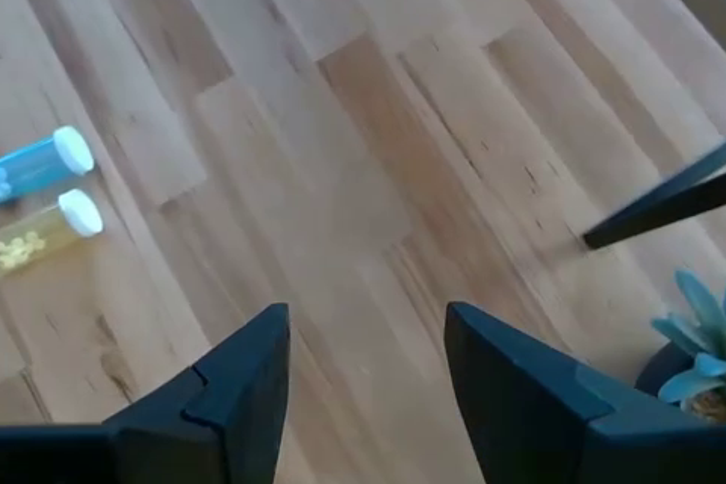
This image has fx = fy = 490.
Prompt: From the camera's view, which way should the gripper move to reach the pale yellow bottle at (5, 251): left or right?
Response: left

Prompt: Someone sees this photo reflected in a mirror. Which half, left or right, should they look at to find the white cap at (74, 204)?
Response: right

